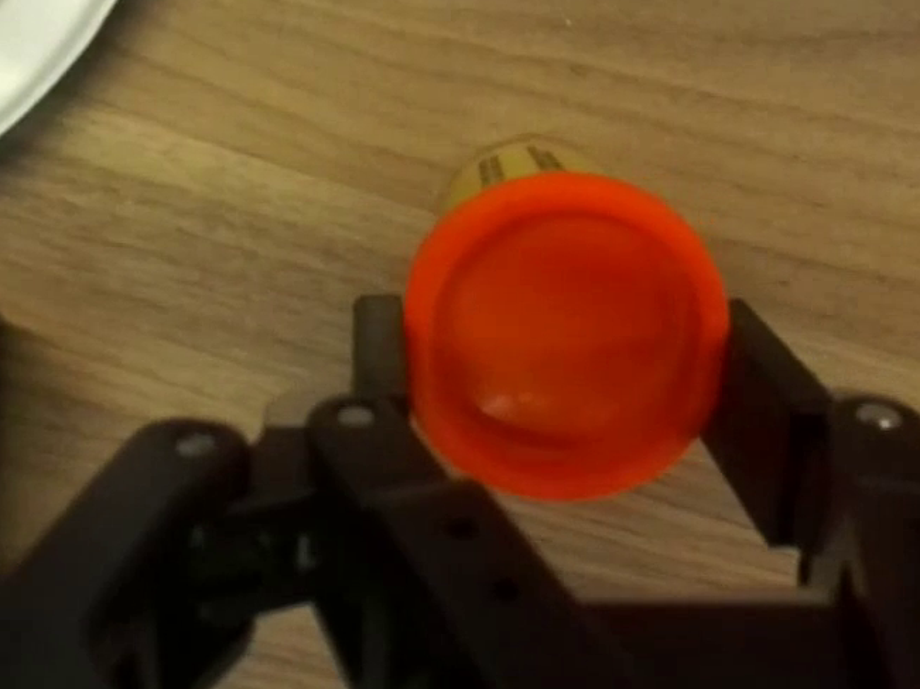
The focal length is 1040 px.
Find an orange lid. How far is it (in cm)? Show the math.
Location: (564, 292)
Endpoints: (566, 172), (566, 499)
Size in the image = 499 - 172 = 327 px
Physical size ~ 5.0 cm
Distance from the camera = focal length * physical size / size in the image = 1040 * 5.0 / 327 = 15.9 cm
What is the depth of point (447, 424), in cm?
15.8
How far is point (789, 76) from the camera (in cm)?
19.6
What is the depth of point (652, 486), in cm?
22.6
